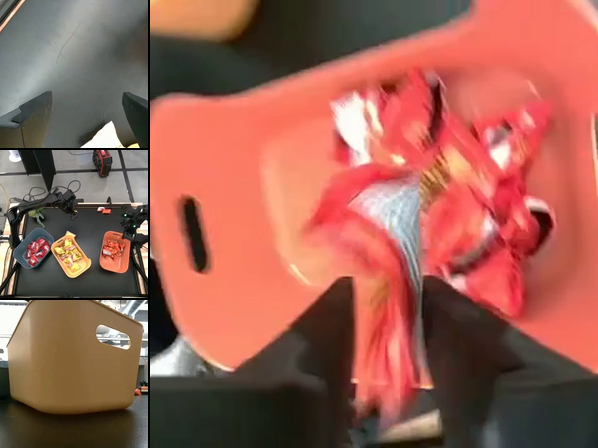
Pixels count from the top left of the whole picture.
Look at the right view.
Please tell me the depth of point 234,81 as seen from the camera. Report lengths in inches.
Estimated at 14.4 in.
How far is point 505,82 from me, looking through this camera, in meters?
I'd estimate 0.274 m.
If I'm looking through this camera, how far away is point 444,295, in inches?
Estimated at 3.6 in.
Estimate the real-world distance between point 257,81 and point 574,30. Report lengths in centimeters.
Close to 26.8 cm.
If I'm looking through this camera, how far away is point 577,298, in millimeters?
Its depth is about 233 mm.
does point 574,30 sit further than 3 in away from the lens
yep
